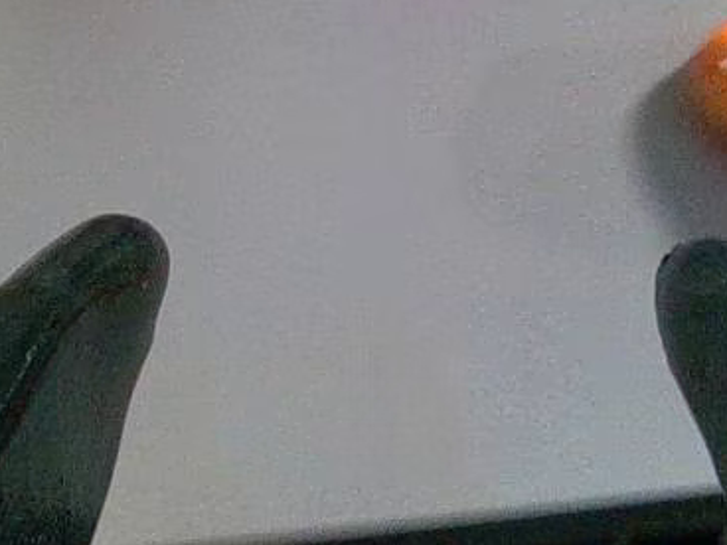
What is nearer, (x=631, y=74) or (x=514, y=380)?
(x=514, y=380)

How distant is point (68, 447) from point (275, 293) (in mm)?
164

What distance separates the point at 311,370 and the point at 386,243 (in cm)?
6.0

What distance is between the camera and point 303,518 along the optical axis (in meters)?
0.182

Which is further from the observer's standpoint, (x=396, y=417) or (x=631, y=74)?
(x=631, y=74)

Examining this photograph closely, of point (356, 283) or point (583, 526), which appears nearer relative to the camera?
point (583, 526)

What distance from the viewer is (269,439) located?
0.647 feet

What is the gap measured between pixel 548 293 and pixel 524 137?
94mm

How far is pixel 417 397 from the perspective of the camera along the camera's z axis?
0.206 m

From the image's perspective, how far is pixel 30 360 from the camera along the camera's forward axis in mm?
68

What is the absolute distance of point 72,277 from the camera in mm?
78

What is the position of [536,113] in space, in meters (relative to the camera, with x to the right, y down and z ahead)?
(0.071, -0.065, 0.325)

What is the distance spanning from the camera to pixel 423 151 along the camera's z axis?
0.303 m

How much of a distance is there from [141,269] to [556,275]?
0.567 ft

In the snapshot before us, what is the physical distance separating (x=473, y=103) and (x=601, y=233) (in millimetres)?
100

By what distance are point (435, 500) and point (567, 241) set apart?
10.5 centimetres

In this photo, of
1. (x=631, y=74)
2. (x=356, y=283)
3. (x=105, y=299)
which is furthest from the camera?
(x=631, y=74)

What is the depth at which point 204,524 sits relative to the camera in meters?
0.180

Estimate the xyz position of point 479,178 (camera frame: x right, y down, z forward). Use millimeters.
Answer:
(41, -34, 286)

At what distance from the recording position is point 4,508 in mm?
64

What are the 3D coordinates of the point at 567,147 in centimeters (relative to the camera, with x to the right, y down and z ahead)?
(7.7, -4.8, 30.2)

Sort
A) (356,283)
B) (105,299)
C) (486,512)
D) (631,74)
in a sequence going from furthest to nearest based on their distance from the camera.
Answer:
1. (631,74)
2. (356,283)
3. (486,512)
4. (105,299)

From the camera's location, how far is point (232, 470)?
0.190 meters
